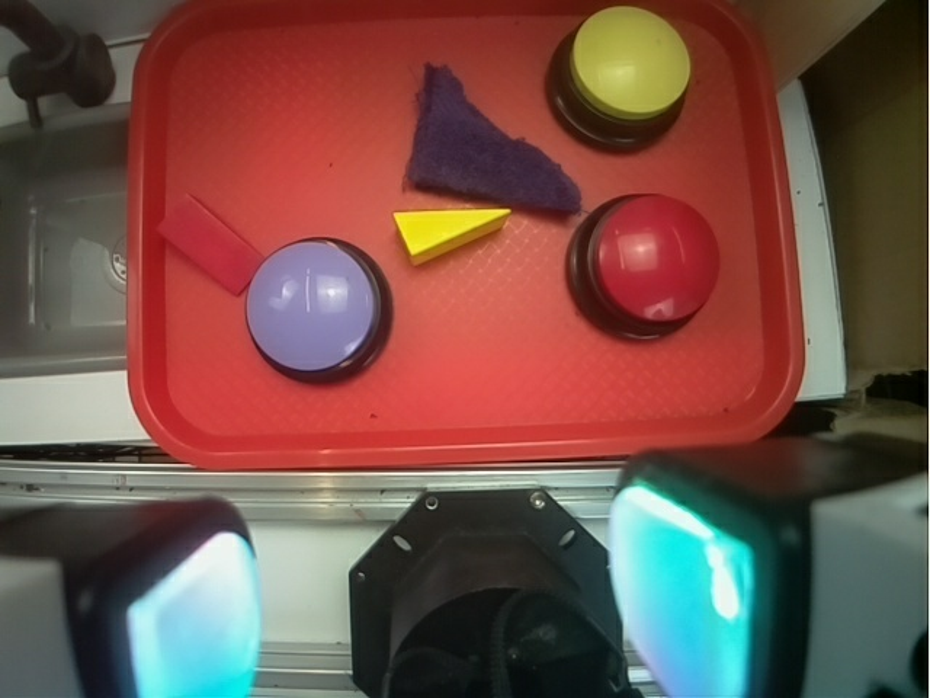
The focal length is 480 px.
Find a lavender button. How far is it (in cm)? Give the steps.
Position in the image: (316, 306)
Opposite edges: (313, 239), (313, 380)
Size in the image = 380 - 239 = 141 px
Actual size ~ 7.8 cm
Depth = focal length * actual size / size in the image = 480 * 7.8 / 141 = 26.6 cm
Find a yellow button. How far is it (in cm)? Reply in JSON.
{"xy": [628, 70], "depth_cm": 26.5}
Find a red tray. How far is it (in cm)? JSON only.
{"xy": [465, 409], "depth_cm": 28.8}
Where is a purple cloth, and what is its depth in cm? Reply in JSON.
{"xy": [480, 153], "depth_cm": 27.9}
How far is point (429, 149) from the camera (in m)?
0.279
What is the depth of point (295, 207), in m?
0.290
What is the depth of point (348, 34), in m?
0.297
